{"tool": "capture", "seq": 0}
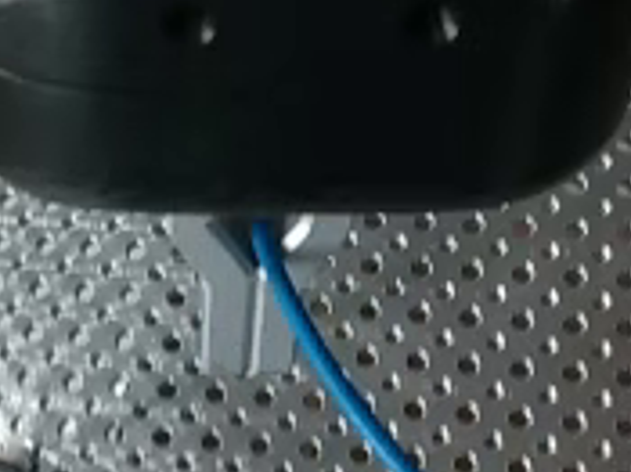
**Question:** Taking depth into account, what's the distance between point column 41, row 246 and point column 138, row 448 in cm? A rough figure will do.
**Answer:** 10

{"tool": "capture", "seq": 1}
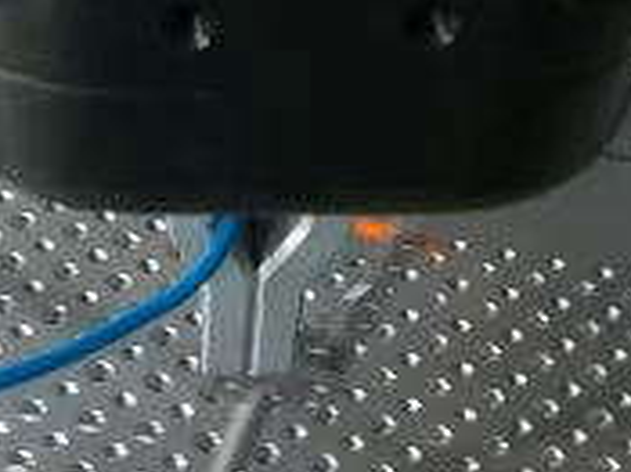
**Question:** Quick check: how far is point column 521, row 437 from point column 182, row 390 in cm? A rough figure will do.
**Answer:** 12

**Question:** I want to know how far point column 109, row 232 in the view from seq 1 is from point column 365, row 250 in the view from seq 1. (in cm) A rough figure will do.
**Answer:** 10

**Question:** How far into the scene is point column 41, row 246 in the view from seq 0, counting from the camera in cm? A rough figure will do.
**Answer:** 46

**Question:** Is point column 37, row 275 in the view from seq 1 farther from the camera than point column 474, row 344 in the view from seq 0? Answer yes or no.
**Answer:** No.

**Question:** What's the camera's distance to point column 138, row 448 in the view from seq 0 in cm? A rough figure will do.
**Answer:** 44

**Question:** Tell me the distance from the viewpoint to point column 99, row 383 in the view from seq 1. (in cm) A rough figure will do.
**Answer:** 36

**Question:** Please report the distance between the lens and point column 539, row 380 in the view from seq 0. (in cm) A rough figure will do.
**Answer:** 45

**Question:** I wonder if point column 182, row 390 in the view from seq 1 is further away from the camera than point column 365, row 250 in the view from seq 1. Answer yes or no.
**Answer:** No.

